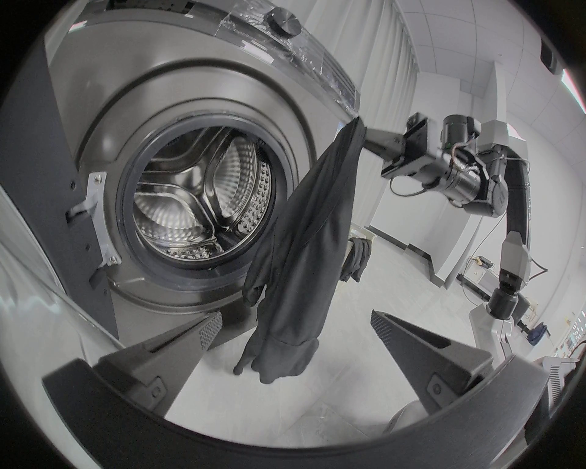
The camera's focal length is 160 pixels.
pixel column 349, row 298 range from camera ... 35 in.
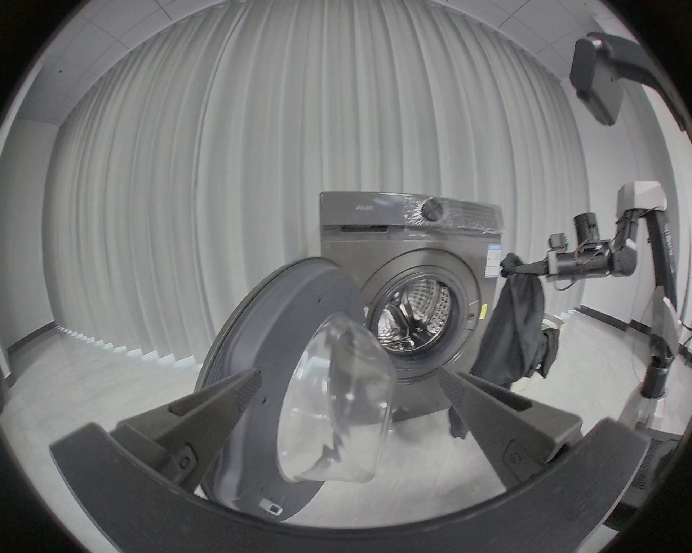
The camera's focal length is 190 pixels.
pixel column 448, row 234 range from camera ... 20 in.
